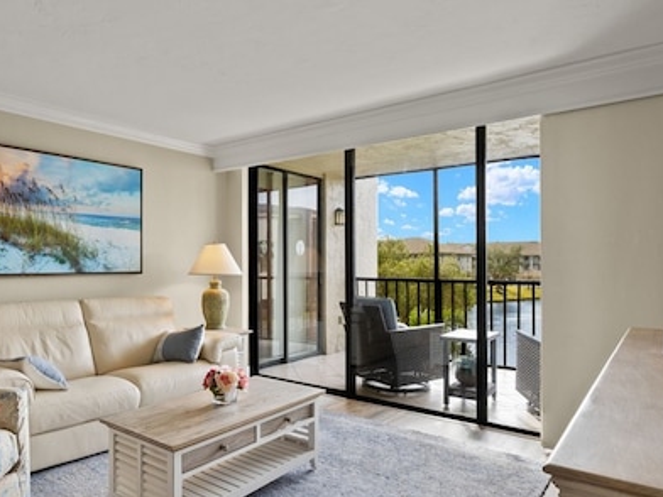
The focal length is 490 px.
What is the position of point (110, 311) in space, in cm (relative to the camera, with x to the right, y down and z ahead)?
(-175, 50, 366)

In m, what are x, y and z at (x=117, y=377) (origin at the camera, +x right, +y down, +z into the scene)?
(-1.46, 0.88, 3.13)

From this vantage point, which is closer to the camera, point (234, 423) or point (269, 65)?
point (234, 423)

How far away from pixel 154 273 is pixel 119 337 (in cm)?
89

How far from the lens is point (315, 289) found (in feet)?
16.8

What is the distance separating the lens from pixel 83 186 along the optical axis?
12.2 feet

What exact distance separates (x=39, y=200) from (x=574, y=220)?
369cm

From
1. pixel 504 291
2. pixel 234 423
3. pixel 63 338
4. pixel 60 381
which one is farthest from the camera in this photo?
pixel 504 291

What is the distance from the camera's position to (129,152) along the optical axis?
13.6 feet

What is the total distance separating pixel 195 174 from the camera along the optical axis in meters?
4.79

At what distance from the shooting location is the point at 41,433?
2.53 m

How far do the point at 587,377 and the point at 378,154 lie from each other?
2.29m

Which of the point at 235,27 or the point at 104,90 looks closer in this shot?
the point at 235,27

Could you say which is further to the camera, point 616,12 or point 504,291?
point 504,291

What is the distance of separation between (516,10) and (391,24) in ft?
1.88

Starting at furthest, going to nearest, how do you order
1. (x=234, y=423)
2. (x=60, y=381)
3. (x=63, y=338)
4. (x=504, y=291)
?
(x=504, y=291), (x=63, y=338), (x=60, y=381), (x=234, y=423)

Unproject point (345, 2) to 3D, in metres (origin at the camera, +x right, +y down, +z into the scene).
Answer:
(0.05, -1.11, 2.27)

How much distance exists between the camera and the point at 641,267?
307 cm

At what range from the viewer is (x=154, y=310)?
4.00m

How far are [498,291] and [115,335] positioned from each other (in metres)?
2.98

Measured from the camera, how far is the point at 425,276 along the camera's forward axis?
13.9ft

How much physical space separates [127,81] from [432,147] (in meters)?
2.36

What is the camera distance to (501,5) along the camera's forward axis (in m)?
2.39
